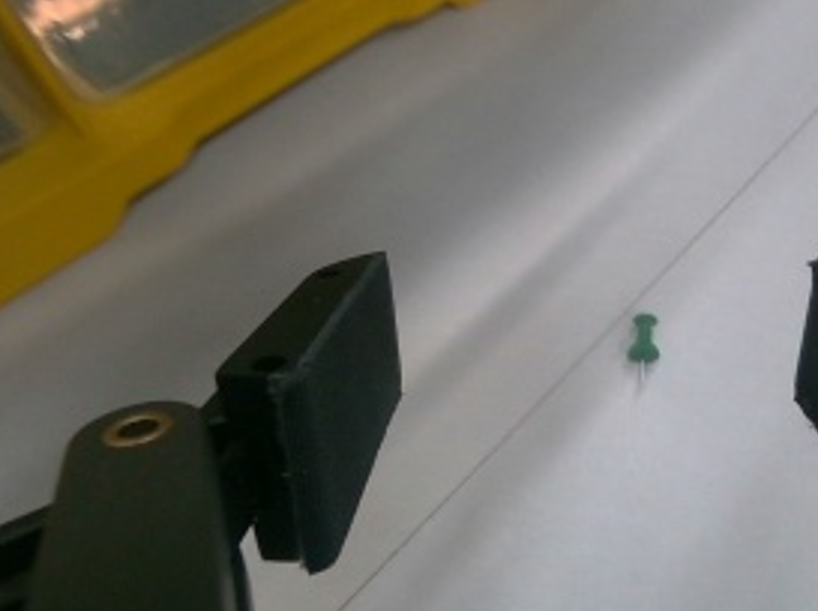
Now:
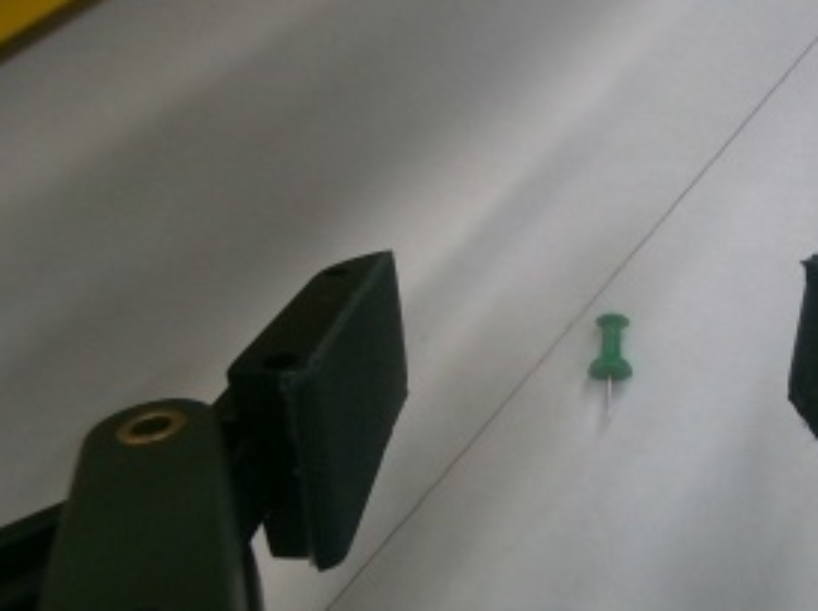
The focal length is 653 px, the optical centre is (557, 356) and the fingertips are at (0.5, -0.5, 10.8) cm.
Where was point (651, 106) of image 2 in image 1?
[674, 172]
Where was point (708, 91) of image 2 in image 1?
[718, 162]
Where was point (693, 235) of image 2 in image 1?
[706, 264]
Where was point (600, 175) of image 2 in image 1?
[636, 220]
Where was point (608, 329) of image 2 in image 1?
[642, 325]
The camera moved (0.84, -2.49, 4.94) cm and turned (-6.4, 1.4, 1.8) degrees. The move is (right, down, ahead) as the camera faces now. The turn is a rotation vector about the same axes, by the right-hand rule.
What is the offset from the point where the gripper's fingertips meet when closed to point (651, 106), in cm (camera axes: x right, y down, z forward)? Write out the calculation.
In image 1: (674, 172)
Lens distortion: small
With the camera's turn undone = (674, 172) rotated by (6.4, -1.4, -1.8) degrees = (655, 88)
Parallax in y = 88 - 106 = -18 px
Pixels from centre = 88 - 356 = -268 px
Depth = (focal length × move down - pixels from centre × move ahead) / parallax = (653 × (-2.49) - (-268) × 4.94) / (-18) = (-1625.97 - (-1323.92)) / (-18) = -302.05 / (-18) = 16.8 cm
Right of the camera = (x - centre x) × depth / focal length = (651 - 557) × 16.8 / 653 = 2.4 cm
Down from the camera = (y - centre y) × depth / focal length = (106 - 356) × 16.8 / 653 = -6.4 cm
Offset = (right, down, depth) - fingertips = (2.4, -6.4, 16.8) - (0.5, -0.5, 10.8) = (1.9, -5.9, 6.0) cm
Between the fingers? no
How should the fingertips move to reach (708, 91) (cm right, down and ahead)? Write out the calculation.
In image 1: (718, 162)
Lens distortion: small
With the camera's turn undone = (718, 162) rotated by (6.4, -1.4, -1.8) degrees = (700, 76)
Parallax in y = 76 - 91 = -15 px
Pixels from centre = 76 - 356 = -280 px
Depth = (focal length × move down - pixels from centre × move ahead) / parallax = (653 × (-2.49) - (-280) × 4.94) / (-15) = (-1625.97 - (-1383.2)) / (-15) = -242.77 / (-15) = 16.2 cm
Right of the camera = (x - centre x) × depth / focal length = (708 - 557) × 16.2 / 653 = 3.7 cm
Down from the camera = (y - centre y) × depth / focal length = (91 - 356) × 16.2 / 653 = -6.6 cm
Offset = (right, down, depth) - fingertips = (3.7, -6.6, 16.2) - (0.5, -0.5, 10.8) = (3.2, -6.1, 5.4) cm
Between the fingers? no
